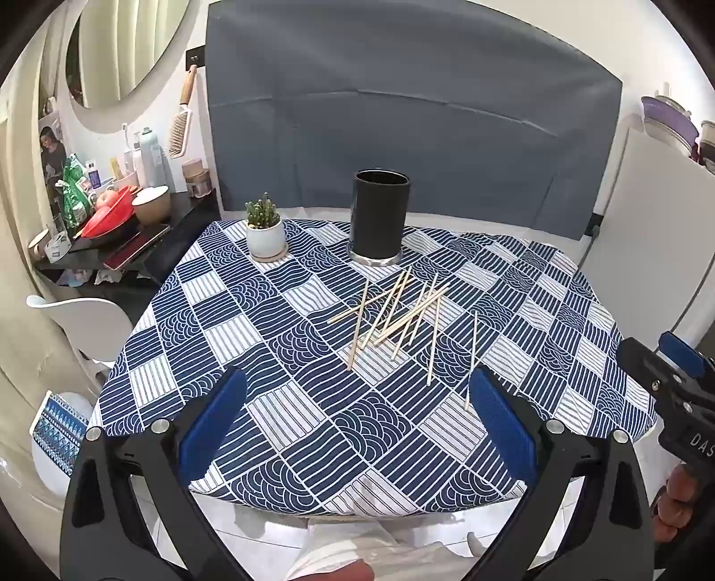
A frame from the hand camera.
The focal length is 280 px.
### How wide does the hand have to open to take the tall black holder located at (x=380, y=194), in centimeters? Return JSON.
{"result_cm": 9.8}

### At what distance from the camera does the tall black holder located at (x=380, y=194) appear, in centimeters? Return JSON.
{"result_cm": 44.5}

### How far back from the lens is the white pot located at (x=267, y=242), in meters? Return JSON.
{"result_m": 0.495}

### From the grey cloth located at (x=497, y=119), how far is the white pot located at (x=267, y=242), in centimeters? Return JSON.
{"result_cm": 62.1}

